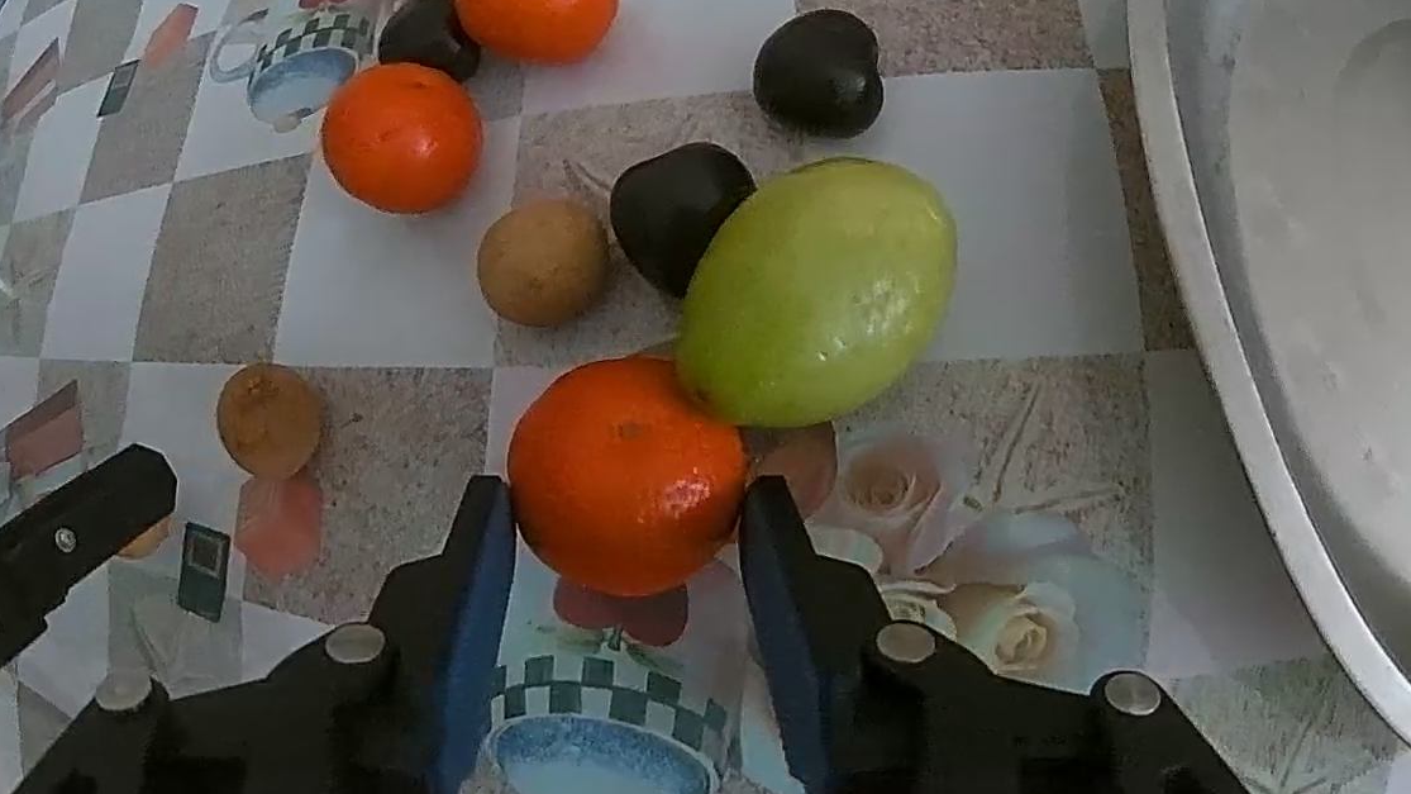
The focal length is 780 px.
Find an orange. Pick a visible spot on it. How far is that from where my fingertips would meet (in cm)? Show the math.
Where the fingertips would meet: pixel (625, 513), depth ≈ 12.9 cm
Orange: pixel (627, 472), depth ≈ 11.1 cm
Ahead = object depth - fingertip depth = 11.1 - 12.9 = -1.8 cm
Right of the fingertips ≈ 0.0 cm
Down from the fingertips ≈ -1.1 cm
Straight-line distance = √(ahead² + right² + down²) = √((-1.8)² + 0.0² + (-1.1)²) = 2.1 cm
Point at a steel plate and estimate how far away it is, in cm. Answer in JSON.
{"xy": [1178, 137], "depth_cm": 9.8}
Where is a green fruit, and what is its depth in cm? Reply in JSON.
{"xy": [815, 295], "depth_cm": 10.6}
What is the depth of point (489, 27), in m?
0.160
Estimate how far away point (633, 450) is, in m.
0.112
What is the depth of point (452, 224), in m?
0.179
